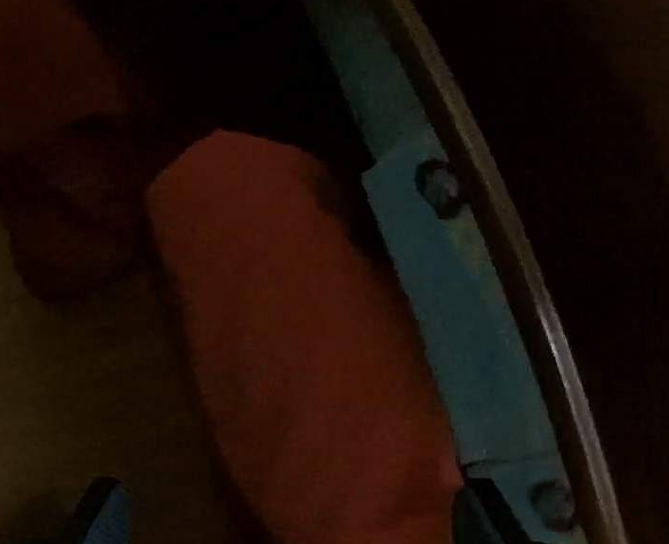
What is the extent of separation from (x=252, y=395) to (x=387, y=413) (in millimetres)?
35

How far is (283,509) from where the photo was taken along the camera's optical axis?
0.450 feet

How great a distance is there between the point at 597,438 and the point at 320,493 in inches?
2.72

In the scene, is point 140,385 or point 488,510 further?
point 140,385

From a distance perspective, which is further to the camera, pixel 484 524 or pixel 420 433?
pixel 420 433

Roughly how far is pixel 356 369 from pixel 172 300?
0.054 metres

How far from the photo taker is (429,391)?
0.496 feet

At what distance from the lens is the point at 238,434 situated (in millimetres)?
141

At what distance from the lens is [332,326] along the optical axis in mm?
146

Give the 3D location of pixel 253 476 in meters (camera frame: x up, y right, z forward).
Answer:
(-0.052, -0.020, 0.139)

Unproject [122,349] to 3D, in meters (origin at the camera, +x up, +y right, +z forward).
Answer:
(-0.020, -0.055, 0.142)

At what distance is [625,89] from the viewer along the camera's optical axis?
8.9 cm

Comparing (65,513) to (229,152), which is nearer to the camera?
(65,513)

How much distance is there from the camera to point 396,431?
144 mm

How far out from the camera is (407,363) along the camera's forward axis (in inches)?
5.93

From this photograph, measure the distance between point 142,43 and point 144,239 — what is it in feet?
0.246

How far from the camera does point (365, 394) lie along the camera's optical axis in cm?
14.4

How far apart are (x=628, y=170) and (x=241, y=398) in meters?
0.103

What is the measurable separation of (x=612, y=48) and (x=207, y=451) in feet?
0.444

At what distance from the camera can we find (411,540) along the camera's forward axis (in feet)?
0.458

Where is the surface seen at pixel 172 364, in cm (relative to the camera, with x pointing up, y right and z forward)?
(-2.5, -4.3, 15.0)
